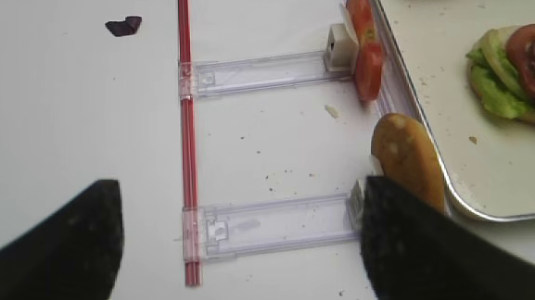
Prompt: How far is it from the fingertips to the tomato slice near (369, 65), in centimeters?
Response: About 25.1 cm.

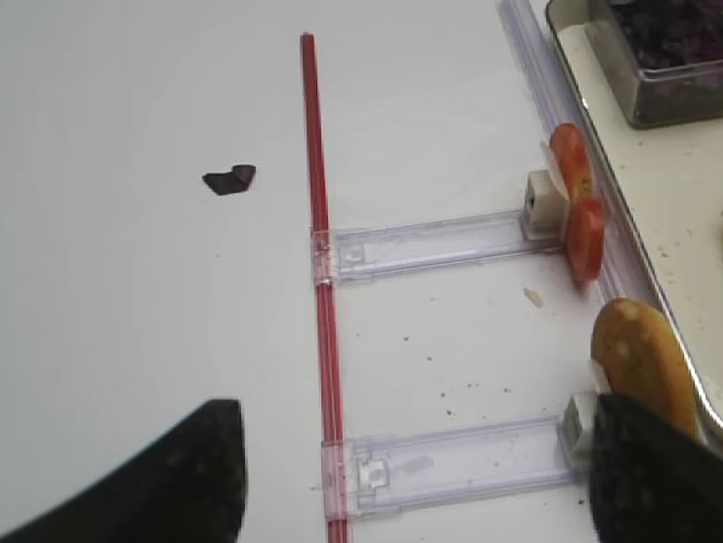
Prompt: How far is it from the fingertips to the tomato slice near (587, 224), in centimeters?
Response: About 25.0 cm.

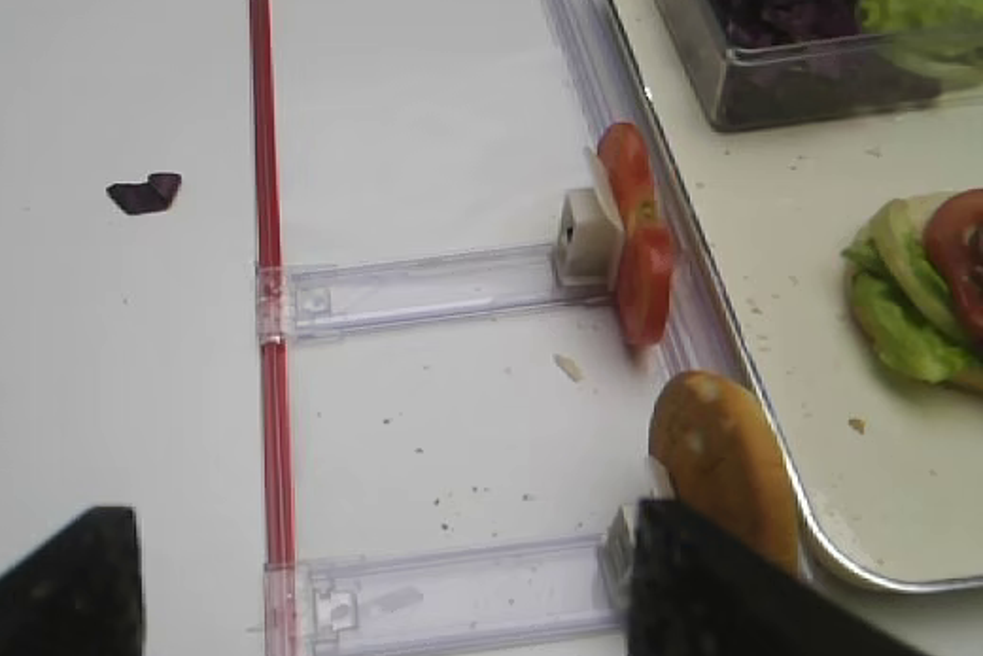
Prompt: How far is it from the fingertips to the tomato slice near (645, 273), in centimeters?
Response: About 25.1 cm.

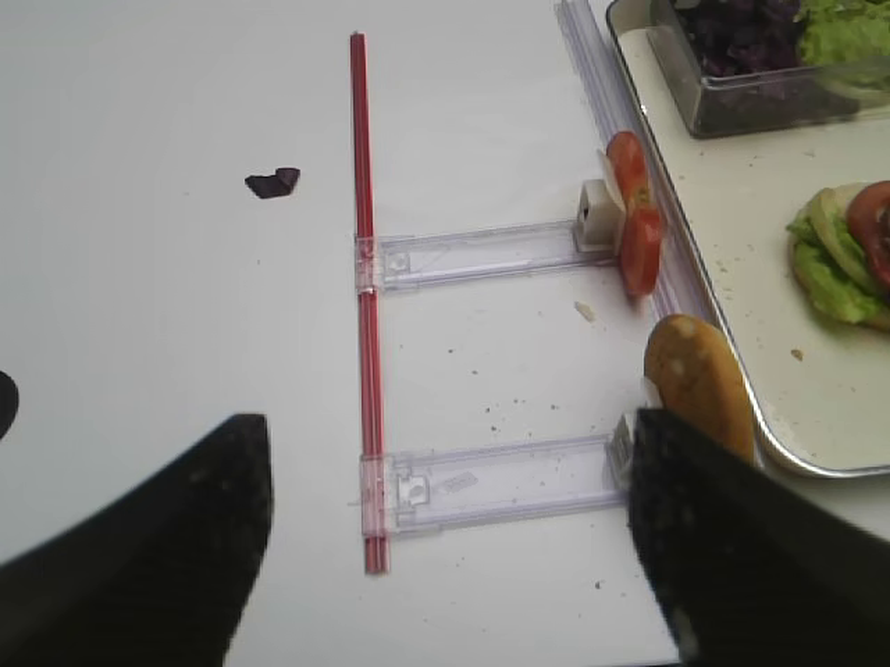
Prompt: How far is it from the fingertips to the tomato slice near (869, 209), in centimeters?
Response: About 34.2 cm.

